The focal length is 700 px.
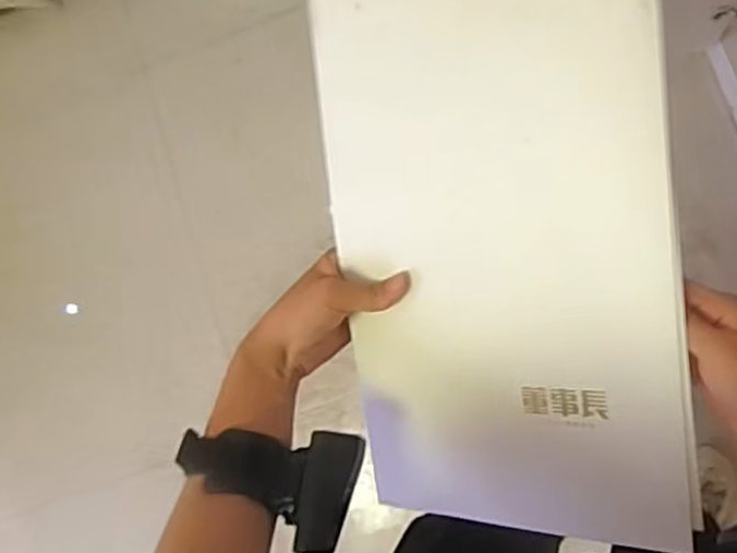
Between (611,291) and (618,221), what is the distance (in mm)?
41

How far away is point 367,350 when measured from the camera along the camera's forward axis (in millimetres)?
497

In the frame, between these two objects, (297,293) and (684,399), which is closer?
(684,399)

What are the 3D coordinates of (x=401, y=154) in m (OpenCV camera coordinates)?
(0.024, -0.079, 0.449)

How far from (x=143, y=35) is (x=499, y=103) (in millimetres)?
1395

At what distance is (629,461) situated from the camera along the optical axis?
40.5 cm

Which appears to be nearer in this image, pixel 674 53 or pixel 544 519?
pixel 544 519

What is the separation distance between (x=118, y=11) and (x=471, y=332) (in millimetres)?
1452

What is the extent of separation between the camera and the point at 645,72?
355 mm

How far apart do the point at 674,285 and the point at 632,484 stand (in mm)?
126

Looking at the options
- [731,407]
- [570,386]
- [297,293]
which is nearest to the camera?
[731,407]

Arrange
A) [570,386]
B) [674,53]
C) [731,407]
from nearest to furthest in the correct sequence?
1. [731,407]
2. [570,386]
3. [674,53]

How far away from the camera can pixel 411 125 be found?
1.444 ft

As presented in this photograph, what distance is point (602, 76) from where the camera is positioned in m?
0.369

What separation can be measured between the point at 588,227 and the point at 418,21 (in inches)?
6.36

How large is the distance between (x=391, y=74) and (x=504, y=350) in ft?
0.615

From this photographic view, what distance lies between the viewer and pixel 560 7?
14.53 inches

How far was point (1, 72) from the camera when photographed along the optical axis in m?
1.700

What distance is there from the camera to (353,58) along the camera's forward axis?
1.451ft

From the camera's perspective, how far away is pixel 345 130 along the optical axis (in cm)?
46.1

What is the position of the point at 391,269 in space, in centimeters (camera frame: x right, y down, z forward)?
(1.9, -0.5, 46.8)

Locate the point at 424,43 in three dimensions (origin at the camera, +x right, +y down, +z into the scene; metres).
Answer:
(0.036, -0.143, 0.418)

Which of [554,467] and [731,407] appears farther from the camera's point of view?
[554,467]
